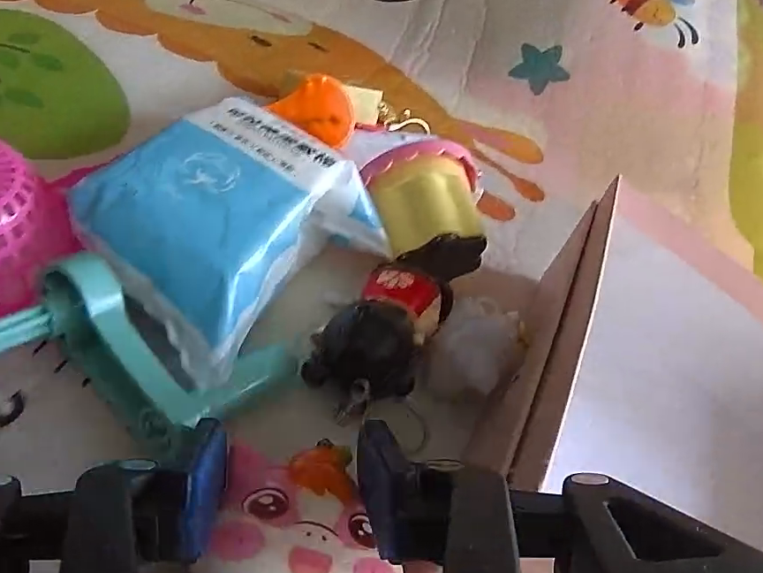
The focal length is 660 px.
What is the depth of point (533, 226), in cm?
34.9
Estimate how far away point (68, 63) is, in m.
0.311
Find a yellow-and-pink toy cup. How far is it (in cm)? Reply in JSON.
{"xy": [431, 204], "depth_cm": 25.0}
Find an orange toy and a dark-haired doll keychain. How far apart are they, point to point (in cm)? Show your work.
Orange toy: pixel (325, 107), depth ≈ 27.7 cm
Dark-haired doll keychain: pixel (378, 328), depth ≈ 20.6 cm
Offset in the image plane ≈ 9.0 cm
Depth offset = 27.7 − 20.6 = 7.1 cm
Straight-line distance = √(offset in the image plane² + depth offset²) = √(9.0² + 7.1²) = 11.5 cm
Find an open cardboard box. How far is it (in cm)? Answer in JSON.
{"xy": [678, 390], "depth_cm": 28.1}
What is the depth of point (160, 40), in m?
0.354
